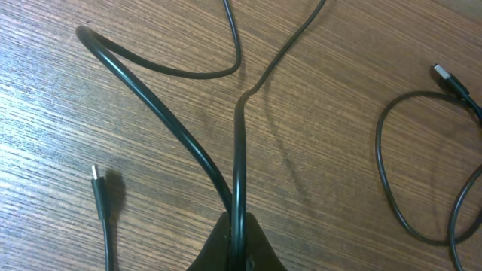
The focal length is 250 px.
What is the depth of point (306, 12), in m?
0.190
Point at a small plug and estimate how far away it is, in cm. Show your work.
Pixel: (99, 187)
Edge pixels: (94, 164), (105, 219)
Size in the image = √((105 - 94)² + (219 - 164)²) = 56 px
Actual size ≈ 2.9 cm
Depth = focal length × actual size / size in the image = 250 × 2.9 / 56 = 12.9 cm
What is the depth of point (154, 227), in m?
0.130
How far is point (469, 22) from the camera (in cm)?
23.2
